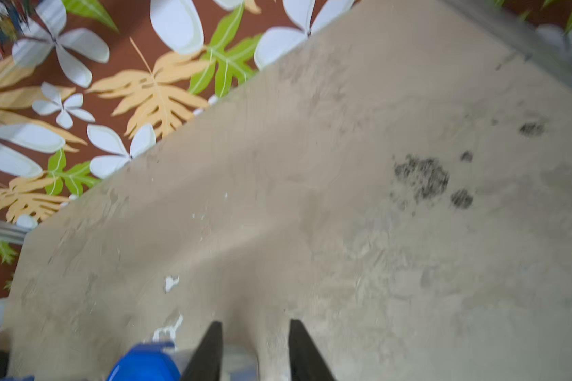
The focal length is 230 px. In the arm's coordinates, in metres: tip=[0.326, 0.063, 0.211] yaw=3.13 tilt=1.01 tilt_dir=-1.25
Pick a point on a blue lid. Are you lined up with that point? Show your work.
Blue lid: at (144, 376)
Going straight down, the gripper lands at: (336, 330)
Error right in the picture ≈ -0.119 m
Error up in the picture ≈ -0.029 m
Picture right, in the arm's axes = (cos(yaw), sin(yaw)) = (cos(3.13), sin(3.13)) = (-1.000, 0.012)
Picture up, in the arm's axes = (-sin(yaw), cos(yaw)) = (-0.012, -1.000)
Move = error right × picture right + error up × picture up = -0.119 × (-1.000, 0.012) + (-0.029) × (-0.012, -1.000) = (0.119, 0.028) m
Goal = tip + move = (0.326, 0.063) + (0.119, 0.028) = (0.445, 0.091) m
Distance to move = √(0.119² + 0.028²) = 0.122 m
Lined up (within 0.02 m)? 0.122 ≥ 0.02, so no
